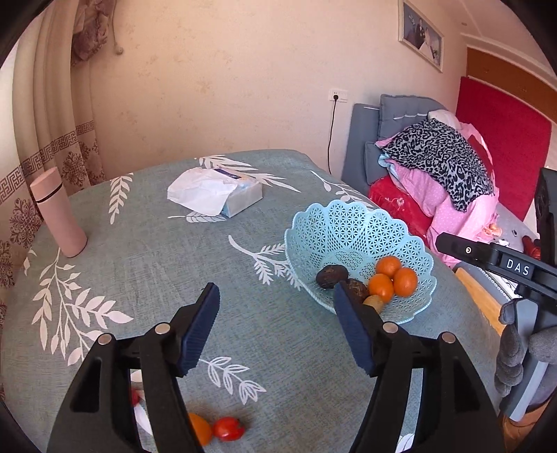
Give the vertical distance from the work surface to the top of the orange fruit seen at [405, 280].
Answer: 5.1 centimeters
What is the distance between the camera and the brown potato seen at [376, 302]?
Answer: 21.7 centimeters
